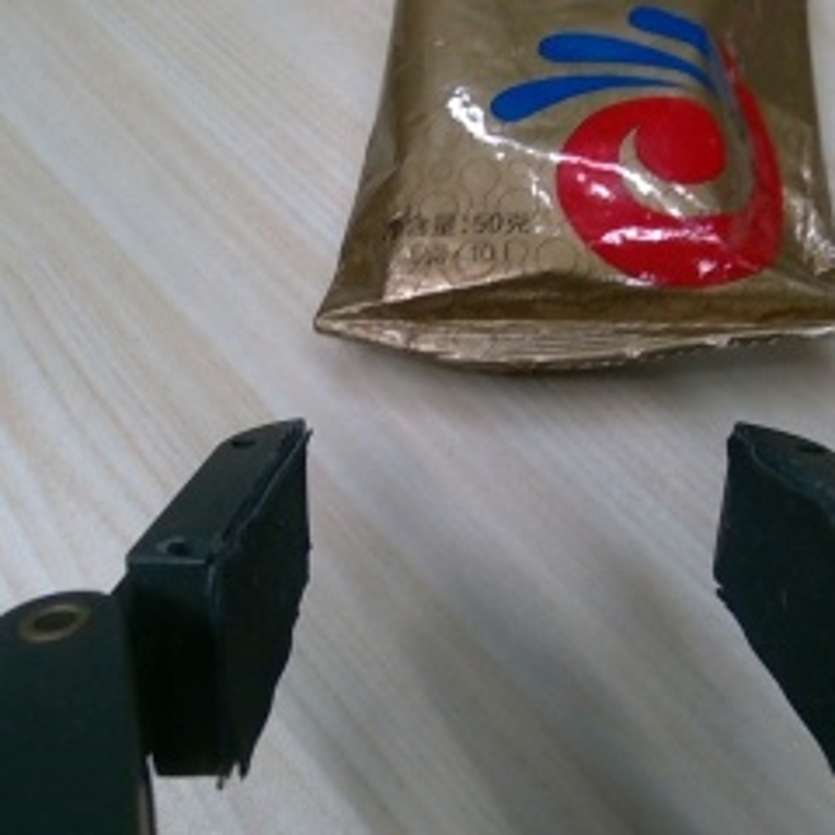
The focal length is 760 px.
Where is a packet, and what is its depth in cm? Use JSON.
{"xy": [586, 231], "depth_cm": 12.9}
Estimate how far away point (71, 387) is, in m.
0.149
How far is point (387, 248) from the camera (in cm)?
13.4
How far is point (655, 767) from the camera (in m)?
0.114
